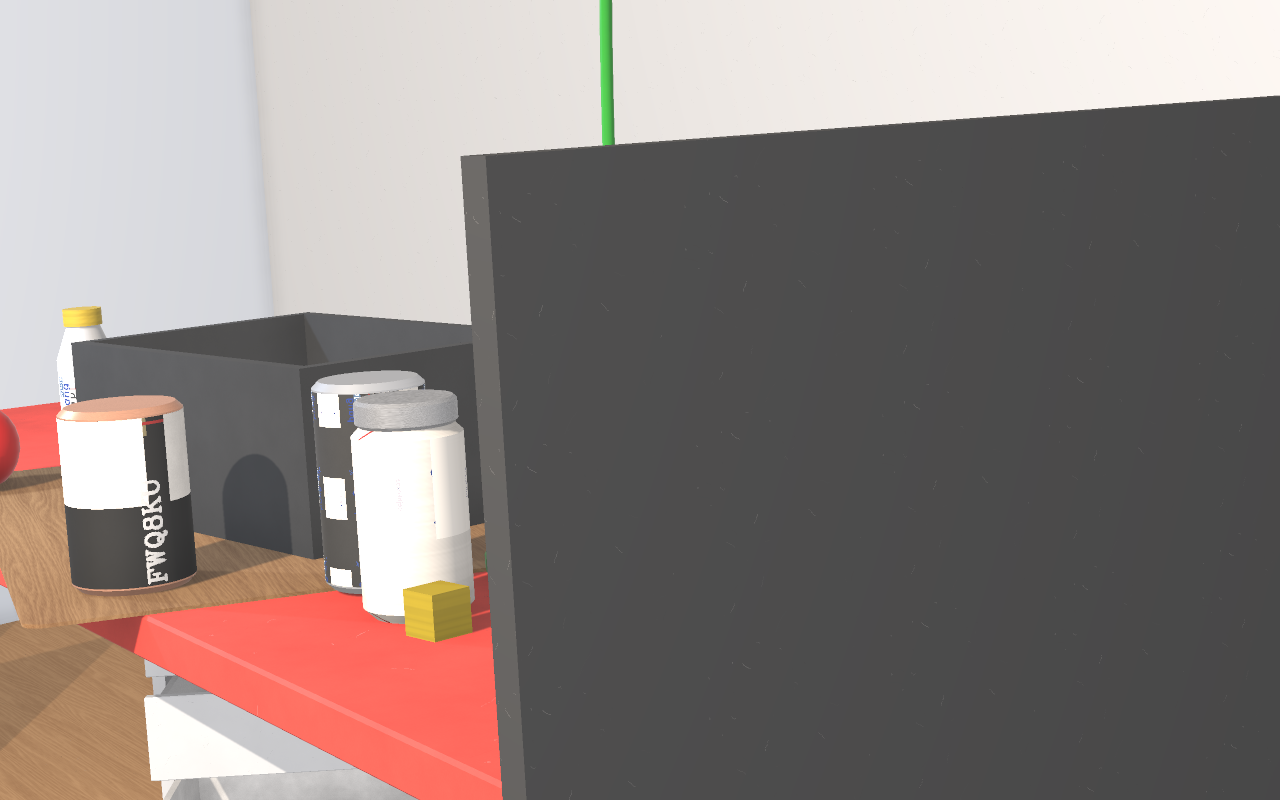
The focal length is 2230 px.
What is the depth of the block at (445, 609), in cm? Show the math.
True span: about 3.5 cm
Edges: (404, 613), (470, 608)
Span in pixels = sqrt((470 - 404)^2 + (613 - 608)^2) = 66 px
Depth = focal length * true span / span in pixels = 2230 * 3.5 / 66 = 118.3 cm
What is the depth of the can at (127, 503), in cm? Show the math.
True span: about 11.7 cm
Edges: (118, 397), (136, 594)
Span in pixels = sqrt((136 - 118)^2 + (594 - 397)^2) = 198 px
Depth = focal length * true span / span in pixels = 2230 * 11.7 / 198 = 131.8 cm
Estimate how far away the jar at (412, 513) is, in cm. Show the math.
True span: about 10.7 cm
Edges: (404, 390), (418, 585)
Span in pixels = sqrt((418 - 404)^2 + (585 - 390)^2) = 196 px
Depth = focal length * true span / span in pixels = 2230 * 10.7 / 196 = 121.7 cm
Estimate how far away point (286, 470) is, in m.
1.401
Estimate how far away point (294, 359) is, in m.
1.711
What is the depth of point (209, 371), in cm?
145.6
